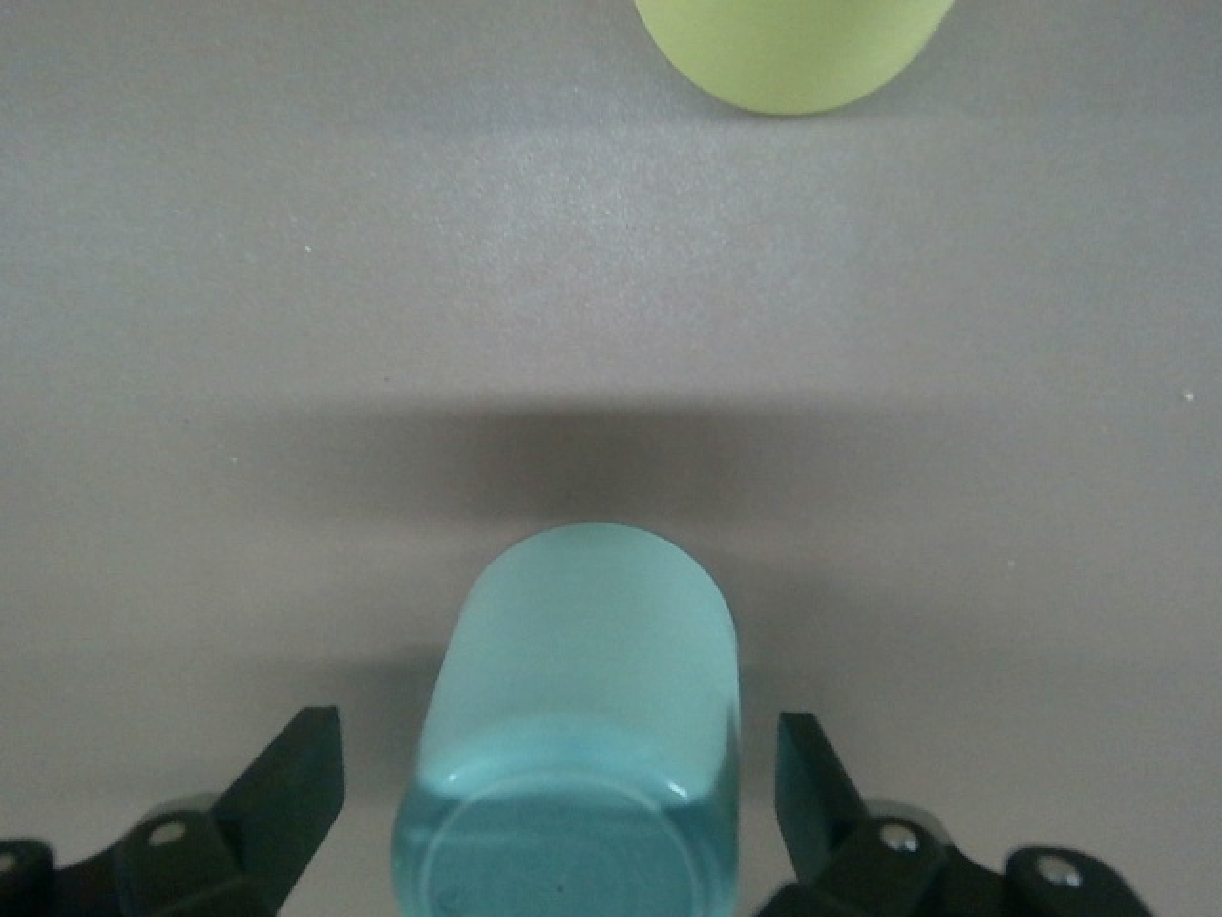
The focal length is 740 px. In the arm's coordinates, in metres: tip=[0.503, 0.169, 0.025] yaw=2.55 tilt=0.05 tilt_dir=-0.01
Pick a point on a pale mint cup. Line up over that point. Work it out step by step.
Pale mint cup: at (583, 707)
Where the gripper would land: (567, 730)
Error right in the image: about 0.008 m
Error up in the image: about 0.028 m
Image right, in the arm's axes = (cos(yaw), sin(yaw)) = (cos(2.55), sin(2.55)) = (-0.830, 0.558)
Image up, in the arm's axes = (-sin(yaw), cos(yaw)) = (-0.558, -0.830)
Move = error right * image right + error up * image up = 0.008 * (-0.830, 0.558) + 0.028 * (-0.558, -0.830) = (-0.022, -0.019) m
Goal = tip + move = (0.503, 0.169) + (-0.022, -0.019) = (0.481, 0.150) m
Distance to move = sqrt((-0.022)^2 + (-0.019)^2) = 0.029 m
Lined up to begin with (within 0.02 m)? 0.029 >= 0.02, so no
